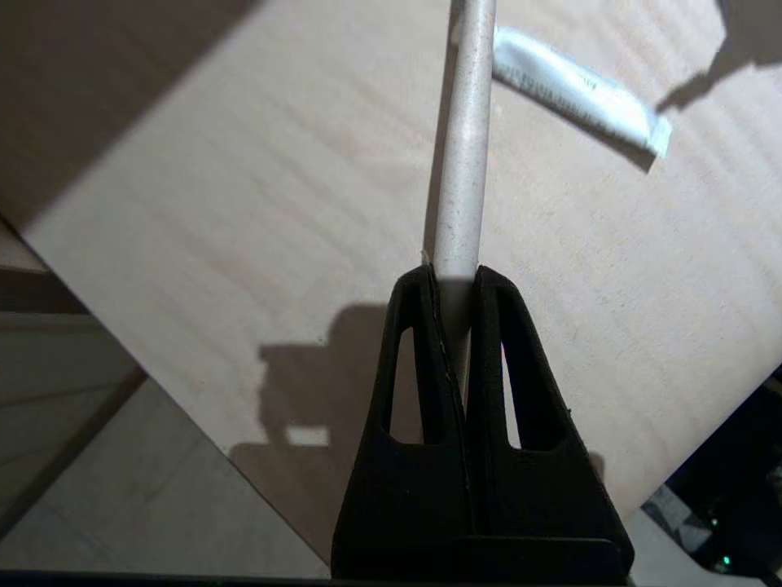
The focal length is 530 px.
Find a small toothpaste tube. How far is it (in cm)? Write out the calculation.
Pixel: (586, 96)
Endpoints: (494, 46), (667, 142)
Size in the image = sqrt((667 - 494)^2 + (142 - 46)^2) = 198 px
Physical size: about 6.1 cm
Depth = focal length * physical size / size in the image = 530 * 6.1 / 198 = 16.3 cm
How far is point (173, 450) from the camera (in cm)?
99.7
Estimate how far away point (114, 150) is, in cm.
16.7
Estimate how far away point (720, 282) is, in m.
0.16
